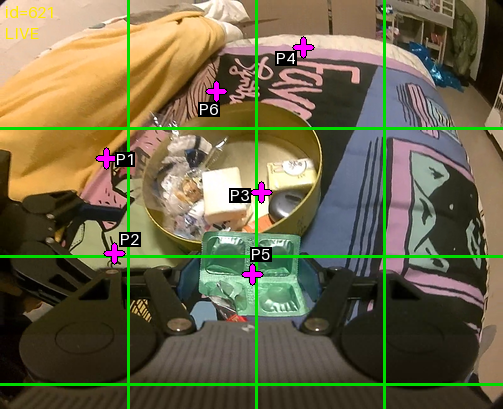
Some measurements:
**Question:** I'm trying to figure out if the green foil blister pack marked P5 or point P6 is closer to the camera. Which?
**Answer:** The green foil blister pack marked P5.

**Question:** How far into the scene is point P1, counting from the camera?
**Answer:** 19.0 in.

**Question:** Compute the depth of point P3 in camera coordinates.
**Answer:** 14.8 in.

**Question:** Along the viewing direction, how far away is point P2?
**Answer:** 13.9 in.

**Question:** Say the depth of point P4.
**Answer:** 26.3 in.

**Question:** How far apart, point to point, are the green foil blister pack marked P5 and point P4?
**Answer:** 31.8 in.

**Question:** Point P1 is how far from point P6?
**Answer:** 13.4 in.

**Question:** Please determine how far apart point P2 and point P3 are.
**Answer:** 10.9 in.

